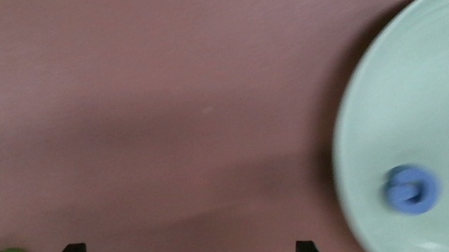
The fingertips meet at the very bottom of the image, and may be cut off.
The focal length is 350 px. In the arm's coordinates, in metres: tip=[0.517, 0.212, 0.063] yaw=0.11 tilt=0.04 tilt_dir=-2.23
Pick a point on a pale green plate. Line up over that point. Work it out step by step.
Pale green plate: pixel (424, 99)
Where the gripper would land: (200, 194)
Offset right in the image ≈ 0.141 m
Offset up in the image ≈ 0.062 m
Image right, in the arm's axes = (cos(yaw), sin(yaw)) = (cos(0.11), sin(0.11)) = (0.994, 0.110)
Image up, in the arm's axes = (-sin(yaw), cos(yaw)) = (-0.110, 0.994)
Move = offset right × image right + offset up × image up = 0.141 × (0.994, 0.110) + 0.062 × (-0.110, 0.994) = (0.133, 0.077) m
Goal = tip + move = (0.517, 0.212) + (0.133, 0.077) = (0.650, 0.289) m
Length of the move = √(0.133² + 0.077²) = 0.154 m
Lined up before moving (within 0.02 m)? 0.154 ≥ 0.02, so no
